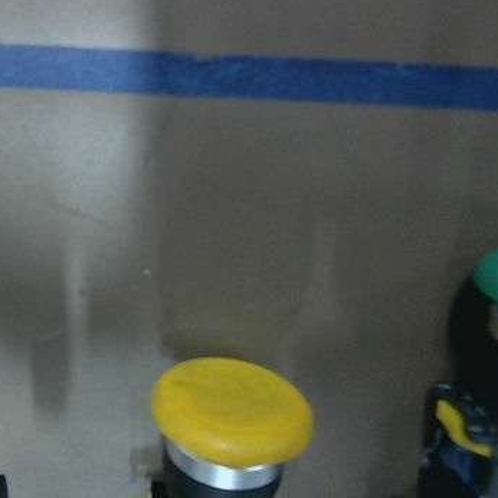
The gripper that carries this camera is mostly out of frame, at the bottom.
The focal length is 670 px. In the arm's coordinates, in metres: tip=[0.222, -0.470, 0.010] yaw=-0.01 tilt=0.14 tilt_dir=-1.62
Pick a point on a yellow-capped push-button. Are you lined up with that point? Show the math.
Yellow-capped push-button: at (232, 413)
Spot straight below the gripper: (206, 486)
Offset right in the picture ≈ 0.006 m
Offset up in the picture ≈ 0.020 m
Picture right, in the arm's axes = (cos(yaw), sin(yaw)) = (cos(-0.01), sin(-0.01)) = (1.000, -0.010)
Picture up, in the arm's axes = (-sin(yaw), cos(yaw)) = (0.010, 1.000)
Move = offset right × picture right + offset up × picture up = 0.006 × (1.000, -0.010) + 0.020 × (0.010, 1.000) = (0.006, 0.020) m
Goal = tip + move = (0.222, -0.470) + (0.006, 0.020) = (0.228, -0.450) m
Length of the move = √(0.006² + 0.020²) = 0.021 m
Lined up (within 0.02 m)? 0.021 ≥ 0.02, so no
